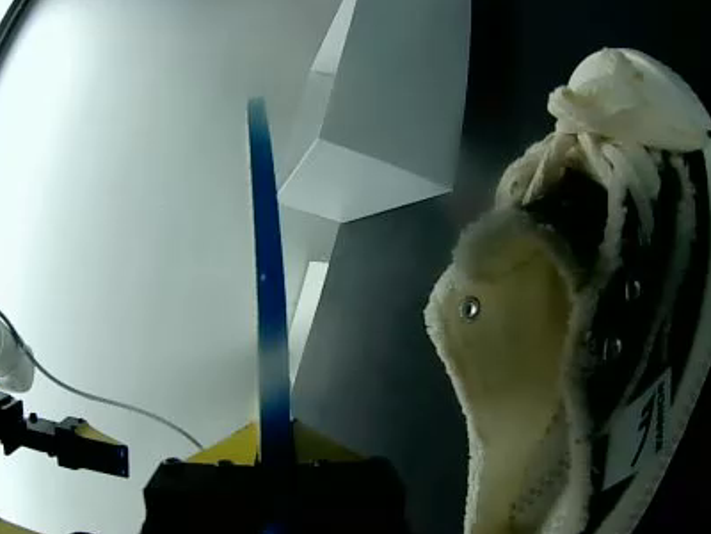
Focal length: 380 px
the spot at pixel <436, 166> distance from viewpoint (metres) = 0.35
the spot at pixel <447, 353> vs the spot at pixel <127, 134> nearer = spot at pixel <447, 353>
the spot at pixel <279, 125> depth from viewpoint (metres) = 1.51
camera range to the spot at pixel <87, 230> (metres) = 1.29
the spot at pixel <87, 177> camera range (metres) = 1.27
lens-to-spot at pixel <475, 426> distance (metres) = 0.15
